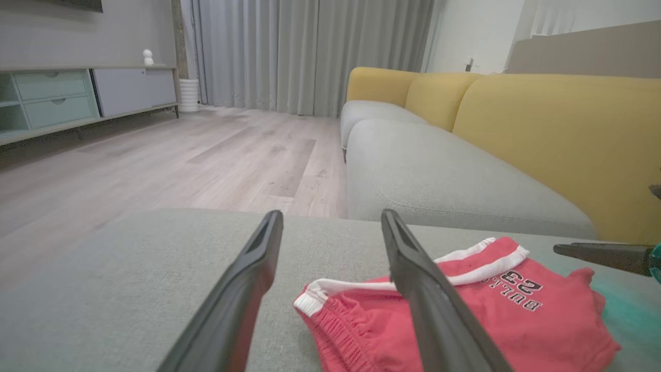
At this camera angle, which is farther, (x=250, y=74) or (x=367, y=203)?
(x=250, y=74)

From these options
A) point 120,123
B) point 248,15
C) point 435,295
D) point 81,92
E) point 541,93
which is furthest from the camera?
point 248,15

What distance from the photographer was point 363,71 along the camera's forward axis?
258.0 cm

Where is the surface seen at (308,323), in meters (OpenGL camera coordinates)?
(-0.017, -0.096, -0.192)

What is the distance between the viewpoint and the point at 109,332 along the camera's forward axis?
20.2 centimetres

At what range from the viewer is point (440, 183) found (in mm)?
635

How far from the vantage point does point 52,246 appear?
798 millimetres

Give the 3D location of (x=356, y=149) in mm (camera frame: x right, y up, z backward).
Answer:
(110, 210, -1102)

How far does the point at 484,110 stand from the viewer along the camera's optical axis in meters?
1.226

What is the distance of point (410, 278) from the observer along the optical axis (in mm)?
79

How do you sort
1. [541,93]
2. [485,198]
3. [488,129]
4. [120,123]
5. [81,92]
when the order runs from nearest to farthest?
[485,198] → [541,93] → [488,129] → [81,92] → [120,123]

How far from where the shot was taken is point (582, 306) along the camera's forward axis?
22.0cm

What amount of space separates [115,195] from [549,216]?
159.3 centimetres

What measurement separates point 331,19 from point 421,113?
200.4cm

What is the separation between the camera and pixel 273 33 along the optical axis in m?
3.194

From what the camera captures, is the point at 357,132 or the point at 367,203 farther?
the point at 357,132

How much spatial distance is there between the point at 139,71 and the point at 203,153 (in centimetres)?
99.9

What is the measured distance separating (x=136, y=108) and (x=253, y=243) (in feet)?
8.481

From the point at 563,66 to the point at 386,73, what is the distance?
1642mm

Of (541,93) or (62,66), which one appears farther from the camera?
(62,66)

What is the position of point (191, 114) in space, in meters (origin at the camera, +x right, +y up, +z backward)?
(-1.601, 0.956, -2.879)

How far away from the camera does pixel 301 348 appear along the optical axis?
0.663 ft

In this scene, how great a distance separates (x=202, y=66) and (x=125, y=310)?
3.964m
